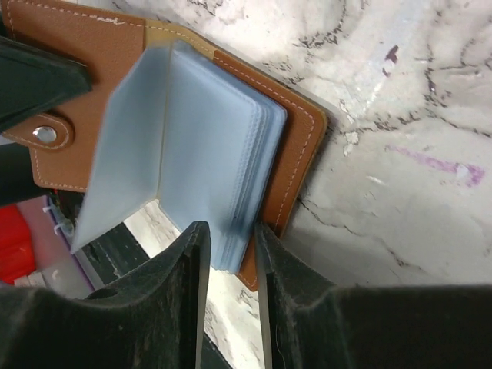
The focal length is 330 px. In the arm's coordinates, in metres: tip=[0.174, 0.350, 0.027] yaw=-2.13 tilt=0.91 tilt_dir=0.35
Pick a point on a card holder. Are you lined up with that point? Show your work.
Card holder: pixel (190, 132)
Going straight down, the gripper lands at: (231, 228)
Offset right in the picture ~ -0.026 m
Offset up in the picture ~ 0.039 m
Picture right, in the arm's axes = (cos(yaw), sin(yaw)) = (cos(-2.13), sin(-2.13)) = (-0.531, -0.848)
Picture up, in the arm's axes = (-sin(yaw), cos(yaw)) = (0.848, -0.531)
Move = offset right * picture right + offset up * picture up = -0.026 * (-0.531, -0.848) + 0.039 * (0.848, -0.531) = (0.047, 0.001) m
Target = tip + move = (0.174, 0.350) + (0.047, 0.001) = (0.221, 0.351) m
Length of the move = sqrt(0.047**2 + 0.001**2) = 0.047 m
Lined up (within 0.02 m)? 0.047 >= 0.02, so no
